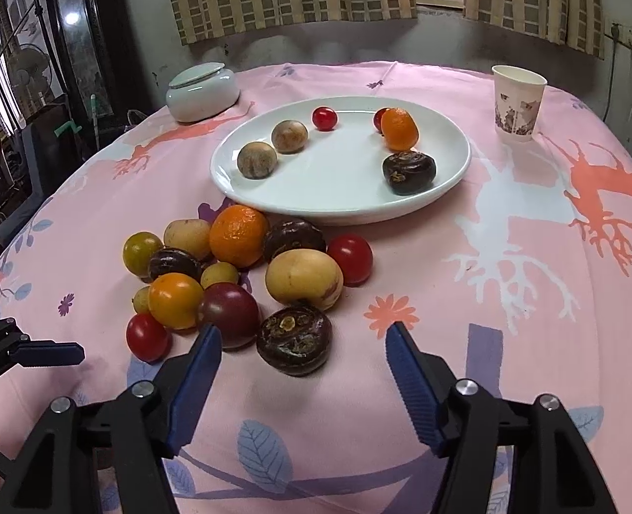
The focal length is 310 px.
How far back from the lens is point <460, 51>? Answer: It's about 0.749 m away.
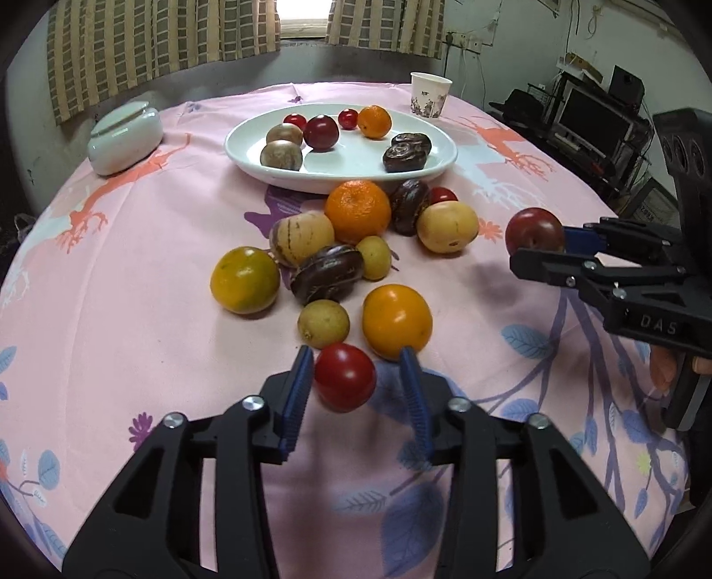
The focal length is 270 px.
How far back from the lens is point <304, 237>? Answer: It's about 0.154 m away.
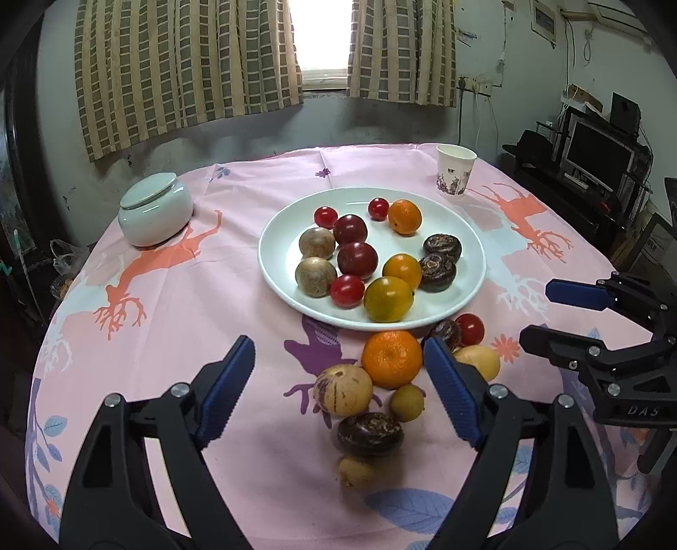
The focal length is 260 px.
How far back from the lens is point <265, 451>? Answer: It's about 0.152 m away.
